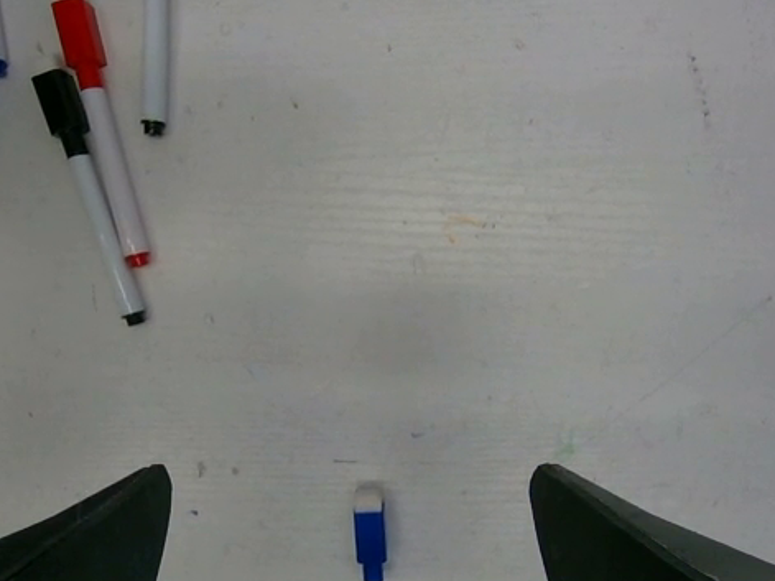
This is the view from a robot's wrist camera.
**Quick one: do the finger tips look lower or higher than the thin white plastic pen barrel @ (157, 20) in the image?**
lower

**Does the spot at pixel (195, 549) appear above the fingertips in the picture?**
no

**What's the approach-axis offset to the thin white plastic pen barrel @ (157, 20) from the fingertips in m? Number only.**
0.184

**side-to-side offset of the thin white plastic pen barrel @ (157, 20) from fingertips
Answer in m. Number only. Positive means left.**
0.076

